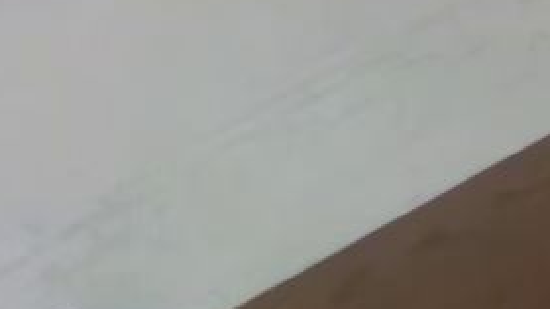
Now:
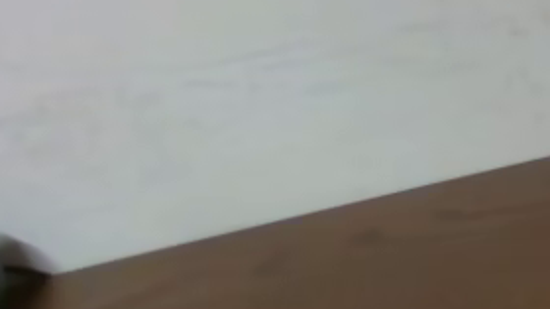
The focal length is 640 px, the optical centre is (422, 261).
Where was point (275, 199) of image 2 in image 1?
[338, 227]
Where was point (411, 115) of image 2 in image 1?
[444, 109]
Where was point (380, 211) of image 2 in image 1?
[439, 211]
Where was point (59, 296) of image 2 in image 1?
out of view
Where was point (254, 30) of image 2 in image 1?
[274, 74]
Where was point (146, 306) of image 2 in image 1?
out of view
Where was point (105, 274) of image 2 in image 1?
out of view
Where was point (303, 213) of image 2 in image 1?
[368, 232]
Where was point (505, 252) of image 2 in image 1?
out of view
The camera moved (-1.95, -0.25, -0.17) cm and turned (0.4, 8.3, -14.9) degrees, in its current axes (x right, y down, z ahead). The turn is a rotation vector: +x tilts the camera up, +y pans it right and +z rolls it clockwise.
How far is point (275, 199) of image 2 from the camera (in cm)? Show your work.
Same point in image 1: (338, 227)
Lens distortion: small
Corrected for the turn = (338, 227) rotated by (-0.4, -8.3, 14.9) degrees = (254, 197)
Shift in x = 254 - 275 = -21 px
Pixels from centre = 254 - 422 = -168 px
Depth = (focal length * move right - pixels from centre * move ahead) / shift = (640 * (-1.95) - (-168) * (-0.17)) / (-21) = (-1248 - 28.56) / (-21) = -1276.56 / (-21) = 60.8 cm
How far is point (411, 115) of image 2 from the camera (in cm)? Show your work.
Same point in image 1: (444, 109)
Lens distortion: small
Corrected for the turn = (444, 109) rotated by (-0.4, -8.3, 14.9) degrees = (390, 112)
Shift in x = 390 - 411 = -21 px
Pixels from centre = 390 - 422 = -32 px
Depth = (focal length * move right - pixels from centre * move ahead) / shift = (640 * (-1.95) - (-32) * (-0.17)) / (-21) = (-1248 - 5.44) / (-21) = -1253.44 / (-21) = 59.7 cm
